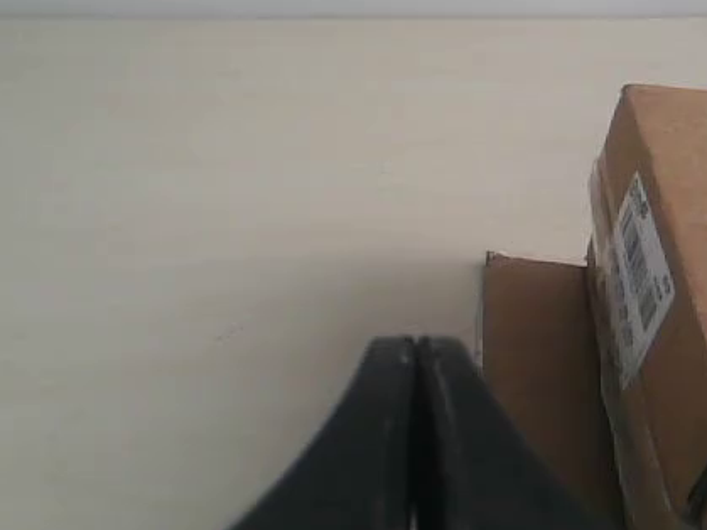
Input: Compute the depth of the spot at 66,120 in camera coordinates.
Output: That's 52.0 cm.
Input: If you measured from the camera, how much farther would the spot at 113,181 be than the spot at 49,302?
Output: 7.5 cm more distance.
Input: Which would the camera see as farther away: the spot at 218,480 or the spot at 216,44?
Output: The spot at 216,44 sits farther back.
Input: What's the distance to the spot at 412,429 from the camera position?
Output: Roughly 9.5 cm.
